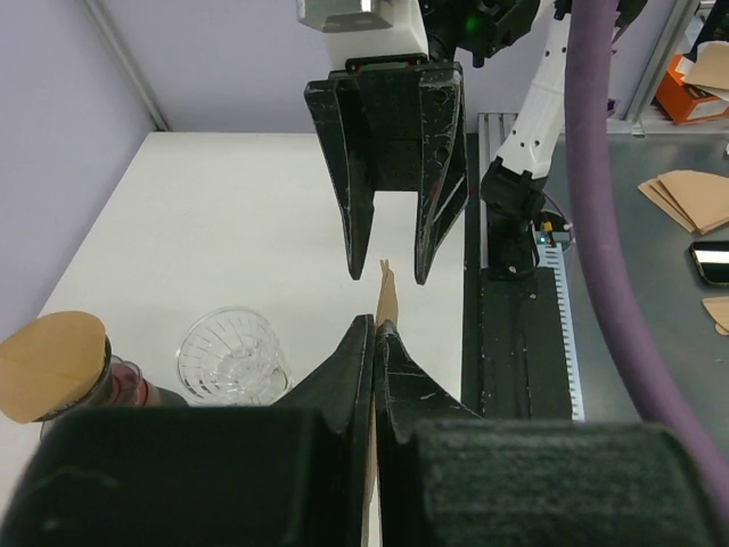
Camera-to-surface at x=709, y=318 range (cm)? approximately 62.7 cm
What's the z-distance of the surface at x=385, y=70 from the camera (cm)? approximately 25.1 cm
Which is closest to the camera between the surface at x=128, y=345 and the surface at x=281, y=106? the surface at x=128, y=345
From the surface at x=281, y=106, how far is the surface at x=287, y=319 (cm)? approximately 52.0 cm
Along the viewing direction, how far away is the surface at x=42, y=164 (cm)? approximately 75.2 cm
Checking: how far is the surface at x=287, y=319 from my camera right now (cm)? approximately 69.9 cm
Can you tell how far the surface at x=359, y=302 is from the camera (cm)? approximately 70.4 cm
